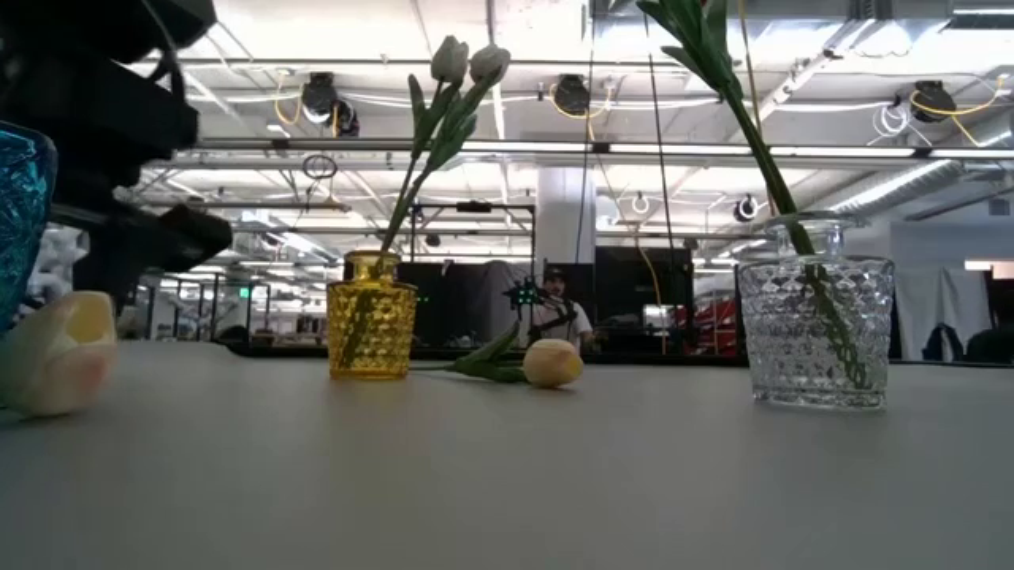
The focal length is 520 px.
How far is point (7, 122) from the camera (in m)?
0.238
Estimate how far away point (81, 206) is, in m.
0.291
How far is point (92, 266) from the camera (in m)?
0.285
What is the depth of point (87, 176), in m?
0.274
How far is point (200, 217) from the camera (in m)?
0.316
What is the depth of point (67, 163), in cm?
26.3
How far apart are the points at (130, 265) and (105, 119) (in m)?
0.084
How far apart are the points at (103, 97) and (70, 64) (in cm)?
2.3
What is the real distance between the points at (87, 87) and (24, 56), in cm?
8.2
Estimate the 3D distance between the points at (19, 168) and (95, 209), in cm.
4.1
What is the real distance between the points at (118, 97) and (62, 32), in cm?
9.6
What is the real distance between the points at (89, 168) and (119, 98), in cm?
5.6
